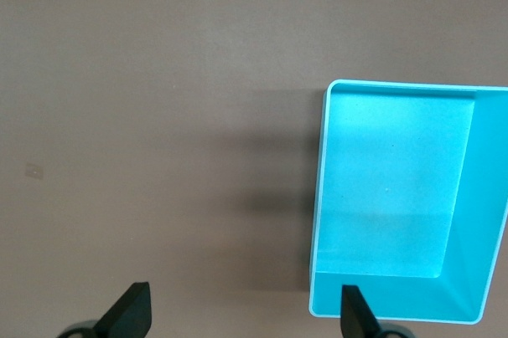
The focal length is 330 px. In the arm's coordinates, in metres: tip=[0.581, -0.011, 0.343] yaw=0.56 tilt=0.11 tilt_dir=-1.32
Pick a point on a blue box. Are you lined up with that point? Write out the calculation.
Blue box: pixel (420, 161)
Where the gripper would land: (268, 163)
Error right in the image ≈ 0.234 m
Error up in the image ≈ 0.002 m
Image right, in the arm's axes = (cos(yaw), sin(yaw)) = (cos(0.56), sin(0.56)) = (0.847, 0.531)
Image up, in the arm's axes = (-sin(yaw), cos(yaw)) = (-0.531, 0.847)
Move = error right × image right + error up × image up = 0.234 × (0.847, 0.531) + 0.002 × (-0.531, 0.847) = (0.197, 0.126) m
New position = tip + move = (0.581, -0.011) + (0.197, 0.126) = (0.778, 0.115) m
Length of the move = √(0.197² + 0.126²) = 0.234 m
Lined up (within 0.02 m)? 0.234 ≥ 0.02, so no
